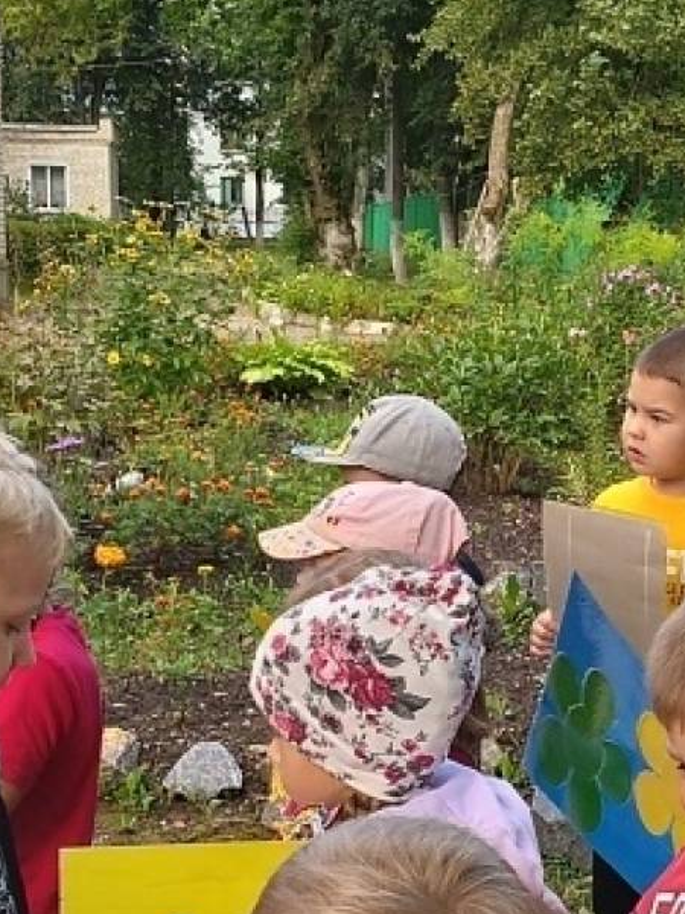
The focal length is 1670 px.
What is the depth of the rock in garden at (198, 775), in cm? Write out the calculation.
Endpoints: (163, 779), (243, 779)
Actual size: about 24.1 cm
Apparent size = 243 - 163 = 80 px
Distance from the camera = focal length * actual size / apparent size = 1670 * 24.1 / 80 = 503.1 cm
